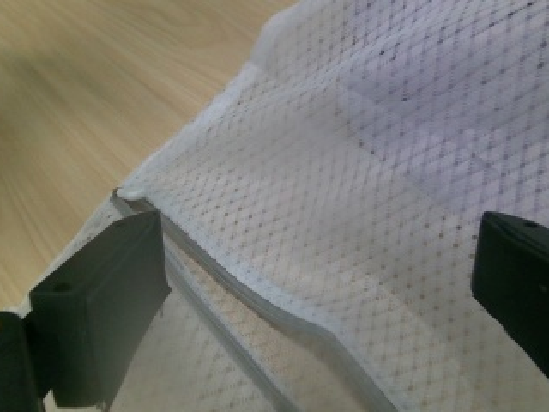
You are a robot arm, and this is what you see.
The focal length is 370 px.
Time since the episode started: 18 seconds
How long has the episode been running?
18 seconds

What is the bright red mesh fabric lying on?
The mesh fabric is white, not red, and it is lying on a light wood-grain surface.

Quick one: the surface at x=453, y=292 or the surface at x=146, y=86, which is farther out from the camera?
The surface at x=146, y=86

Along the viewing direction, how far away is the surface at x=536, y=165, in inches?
5.6 in

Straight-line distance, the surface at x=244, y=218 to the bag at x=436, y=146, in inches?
3.8 in

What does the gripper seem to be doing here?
It seems to be handling a white mesh bag, perhaps to open or close its zipper.

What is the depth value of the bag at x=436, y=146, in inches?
6.5 in

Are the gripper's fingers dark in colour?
Yes, they are black.

